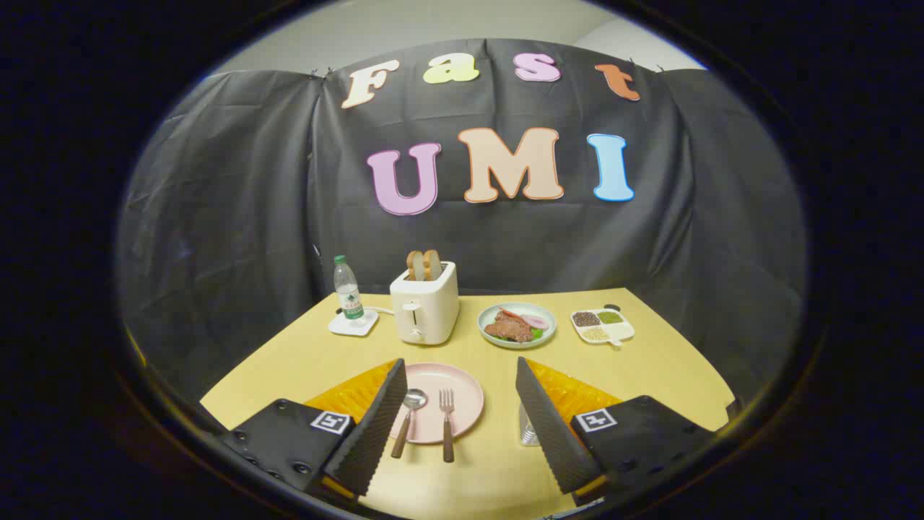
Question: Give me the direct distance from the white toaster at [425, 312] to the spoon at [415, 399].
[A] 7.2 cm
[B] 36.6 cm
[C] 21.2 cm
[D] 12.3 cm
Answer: C

